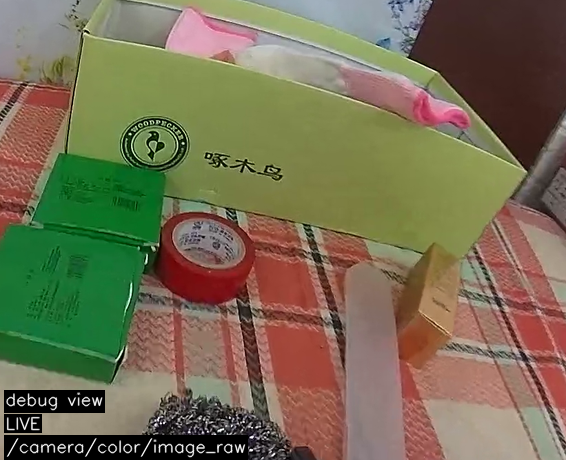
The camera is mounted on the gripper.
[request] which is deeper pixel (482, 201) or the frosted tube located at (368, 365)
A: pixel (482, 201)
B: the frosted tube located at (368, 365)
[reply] A
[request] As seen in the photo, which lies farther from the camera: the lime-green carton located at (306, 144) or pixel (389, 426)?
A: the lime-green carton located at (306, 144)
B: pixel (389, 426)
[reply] A
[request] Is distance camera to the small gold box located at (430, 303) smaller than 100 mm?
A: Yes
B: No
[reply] B
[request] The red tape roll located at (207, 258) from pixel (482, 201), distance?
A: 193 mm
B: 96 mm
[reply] A
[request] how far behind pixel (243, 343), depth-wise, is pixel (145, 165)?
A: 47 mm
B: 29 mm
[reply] A
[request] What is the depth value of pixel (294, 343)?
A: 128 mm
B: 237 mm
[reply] B
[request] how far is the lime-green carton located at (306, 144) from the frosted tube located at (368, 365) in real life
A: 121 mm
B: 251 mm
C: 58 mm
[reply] A
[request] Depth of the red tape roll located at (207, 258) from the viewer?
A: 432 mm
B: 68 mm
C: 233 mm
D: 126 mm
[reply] C
